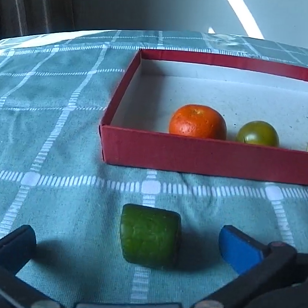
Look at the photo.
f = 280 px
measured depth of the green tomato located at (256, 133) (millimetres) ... 187
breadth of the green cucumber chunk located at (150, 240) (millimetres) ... 30
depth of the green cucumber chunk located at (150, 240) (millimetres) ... 129
